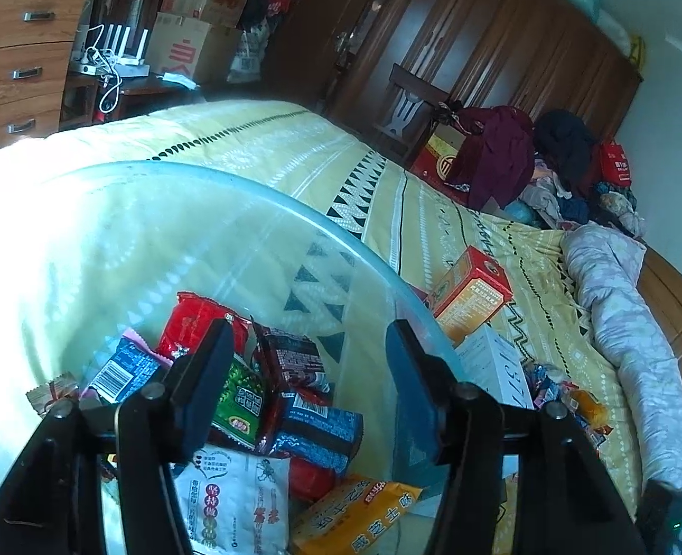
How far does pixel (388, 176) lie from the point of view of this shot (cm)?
Around 104.7 centimeters.
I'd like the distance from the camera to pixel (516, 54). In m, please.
Pixel (516, 54) sits about 1.528 meters away.
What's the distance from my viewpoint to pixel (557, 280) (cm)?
118.2 centimeters.
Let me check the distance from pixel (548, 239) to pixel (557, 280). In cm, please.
Close to 24.5 centimeters.
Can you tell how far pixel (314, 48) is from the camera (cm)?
Estimated at 202.4 centimeters.
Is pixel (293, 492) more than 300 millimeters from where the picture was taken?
nope
